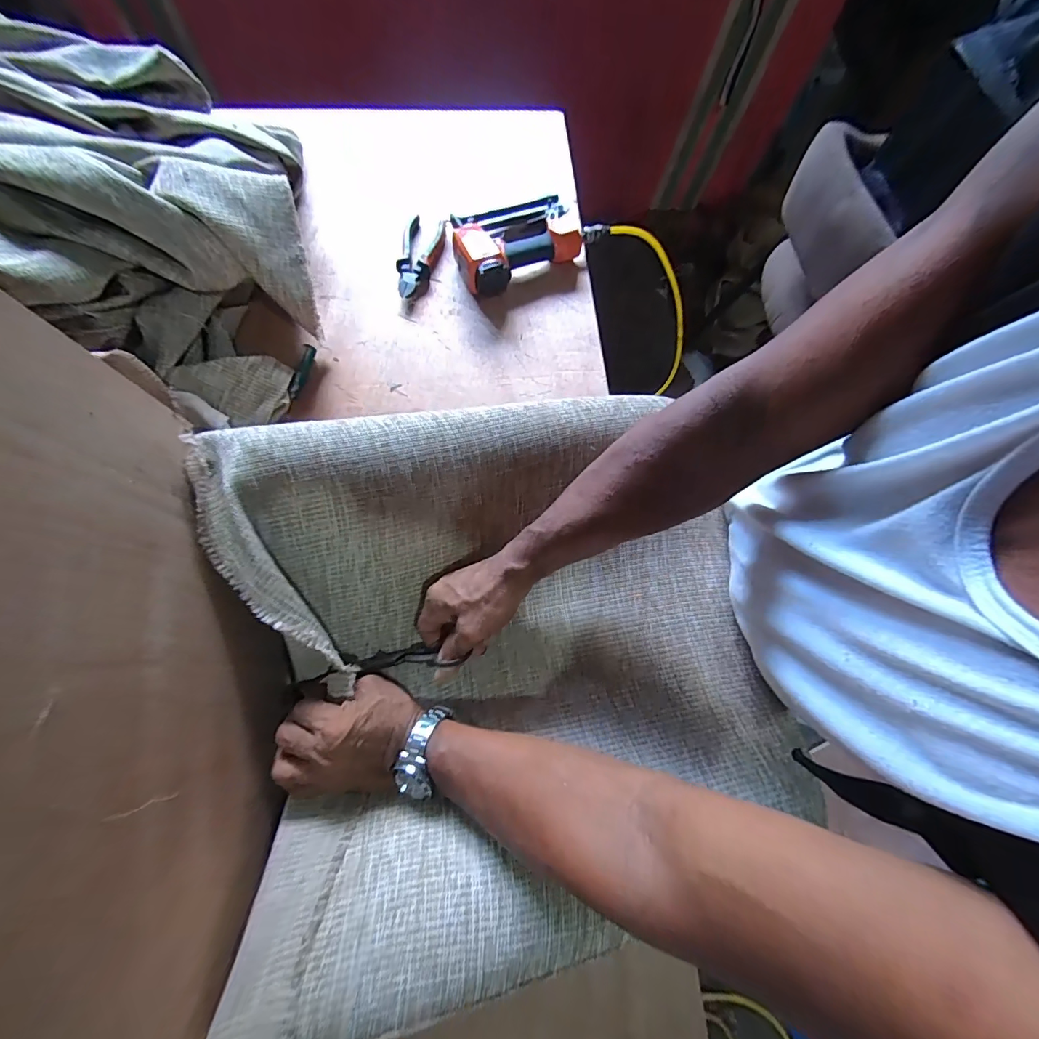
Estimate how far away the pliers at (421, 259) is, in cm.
72.1
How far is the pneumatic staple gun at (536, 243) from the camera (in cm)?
71.9
